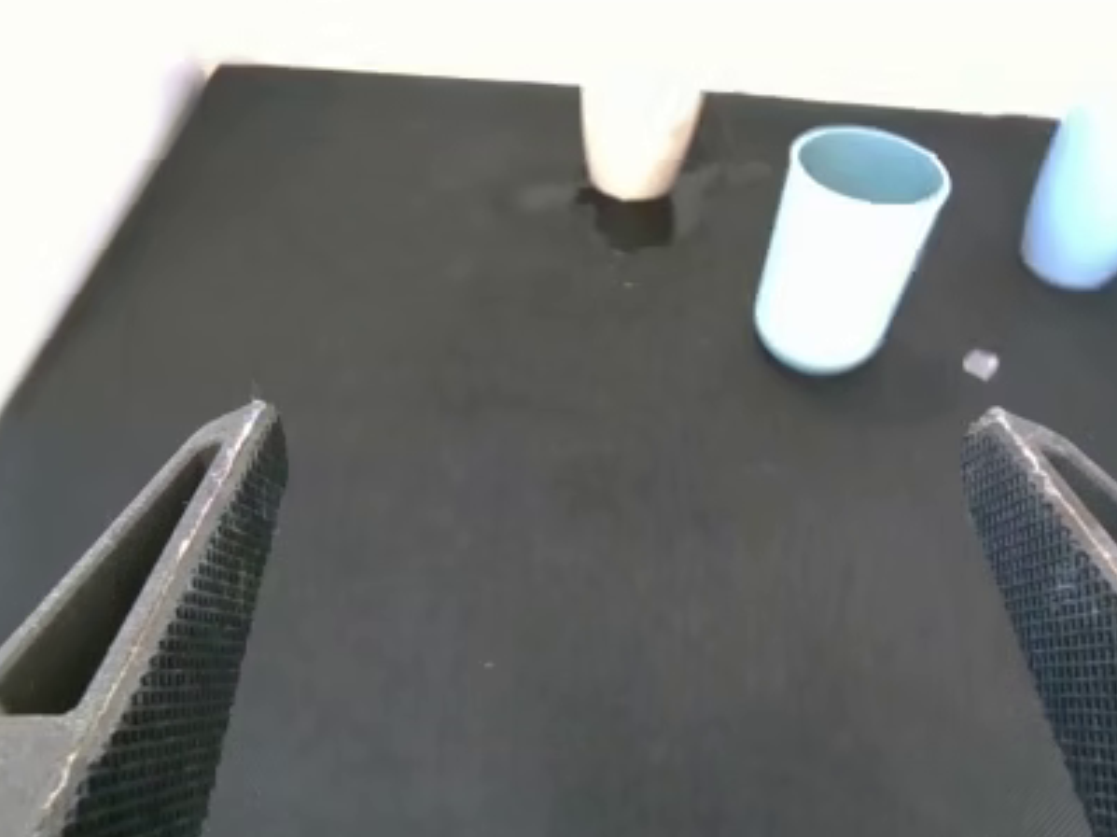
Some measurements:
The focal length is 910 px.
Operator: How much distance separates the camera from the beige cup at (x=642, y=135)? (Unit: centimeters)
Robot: about 52.6 cm
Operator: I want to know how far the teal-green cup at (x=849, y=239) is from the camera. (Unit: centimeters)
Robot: about 39.3 cm
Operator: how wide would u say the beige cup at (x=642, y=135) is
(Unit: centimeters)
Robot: about 6.5 cm
